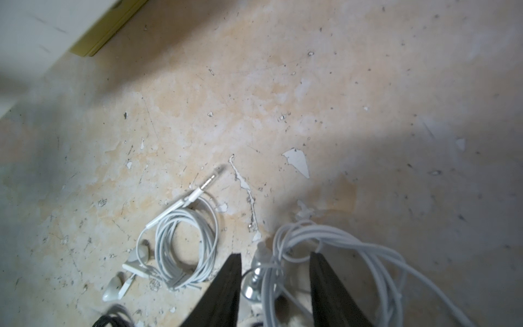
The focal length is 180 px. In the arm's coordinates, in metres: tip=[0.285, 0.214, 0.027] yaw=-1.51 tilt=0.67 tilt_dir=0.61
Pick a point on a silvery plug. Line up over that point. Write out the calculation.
Silvery plug: at (253, 288)
Spot straight below the gripper: (278, 255)
Offset right in the picture ≈ -0.016 m
Offset up in the picture ≈ -0.021 m
Picture right, in the arm's axes = (cos(yaw), sin(yaw)) = (cos(-1.51), sin(-1.51)) = (0.061, -0.998)
Picture up, in the arm's axes = (-sin(yaw), cos(yaw)) = (0.998, 0.061)
Move = offset right × picture right + offset up × picture up = -0.016 × (0.061, -0.998) + (-0.021) × (0.998, 0.061) = (-0.022, 0.015) m
New position = tip + move = (0.285, 0.214) + (-0.022, 0.015) = (0.263, 0.229) m
Length of the move = √((-0.022)² + 0.015²) = 0.027 m
Lined up before moving (within 0.02 m)? 0.027 ≥ 0.02, so no
